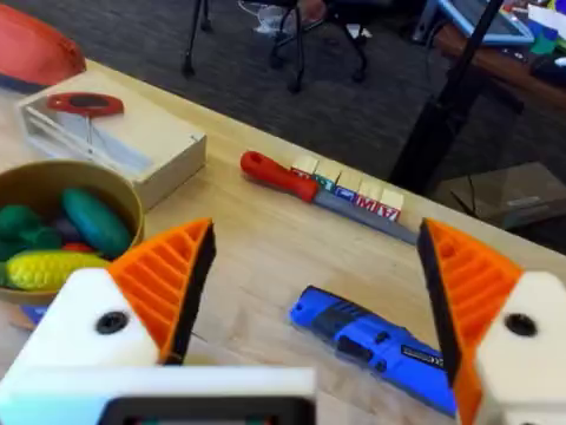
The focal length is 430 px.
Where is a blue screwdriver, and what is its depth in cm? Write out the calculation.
Location: (379, 344)
Endpoints: (368, 368), (393, 325)
Apparent size = √((393 - 368)² + (368 - 325)²) = 50 px
Real size ≈ 4.7 cm
Distance = focal length · real size / apparent size = 430 · 4.7 / 50 = 40.4 cm
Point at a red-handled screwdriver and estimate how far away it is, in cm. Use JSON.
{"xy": [280, 176], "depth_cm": 54.5}
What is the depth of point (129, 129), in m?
0.50
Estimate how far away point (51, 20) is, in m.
2.25
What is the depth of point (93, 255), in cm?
37.9
